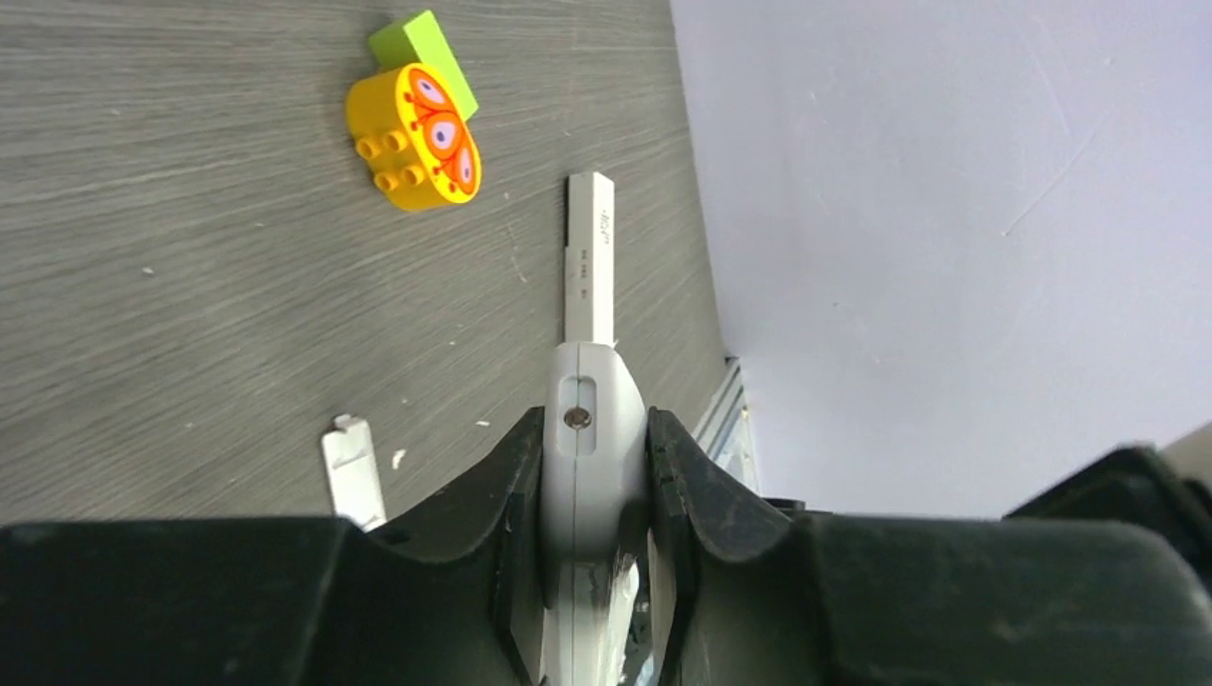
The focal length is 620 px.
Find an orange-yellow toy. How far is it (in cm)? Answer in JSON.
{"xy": [415, 143], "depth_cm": 26.5}
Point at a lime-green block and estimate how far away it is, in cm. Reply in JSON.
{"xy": [410, 42], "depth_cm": 27.4}
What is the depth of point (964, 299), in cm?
66.4
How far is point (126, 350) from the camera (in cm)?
19.3
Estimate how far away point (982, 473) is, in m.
0.727
